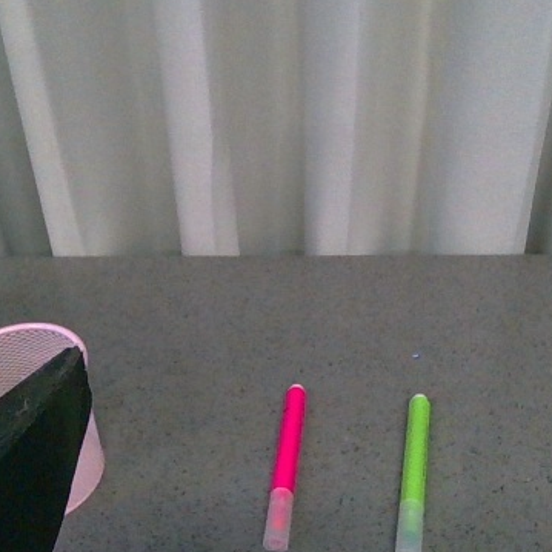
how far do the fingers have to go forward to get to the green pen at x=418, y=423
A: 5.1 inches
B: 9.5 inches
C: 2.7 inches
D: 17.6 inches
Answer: B: 9.5 inches
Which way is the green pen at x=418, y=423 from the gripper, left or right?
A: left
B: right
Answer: B: right
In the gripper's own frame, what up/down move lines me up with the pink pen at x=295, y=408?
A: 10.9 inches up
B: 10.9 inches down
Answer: B: 10.9 inches down
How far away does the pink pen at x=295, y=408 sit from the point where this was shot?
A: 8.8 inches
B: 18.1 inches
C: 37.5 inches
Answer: B: 18.1 inches
